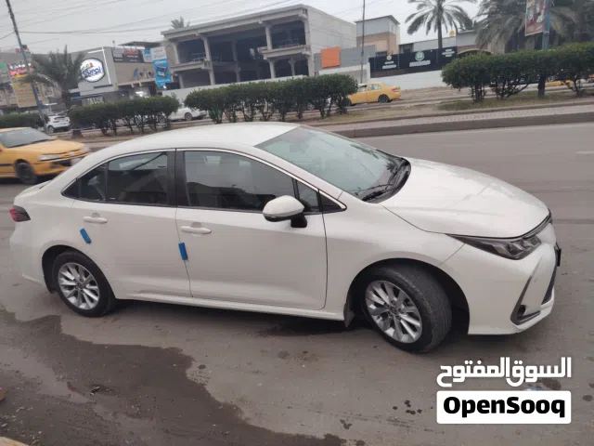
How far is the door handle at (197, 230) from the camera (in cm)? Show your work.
Opposite edges: (180, 229), (211, 231)
True size: about 21.8 cm
Apparent size = sqrt((211 - 180)^2 + (231 - 229)^2) = 31 px
Focal length: about 410 px
Distance from the camera = focal length * true size / apparent size = 410 * 21.8 / 31 = 288.3 cm
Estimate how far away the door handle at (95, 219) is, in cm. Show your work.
Opposite edges: (82, 219), (107, 220)
True size: about 19.3 cm
Apparent size = sqrt((107 - 82)^2 + (220 - 219)^2) = 25 px
Distance from the camera = focal length * true size / apparent size = 410 * 19.3 / 25 = 316.5 cm
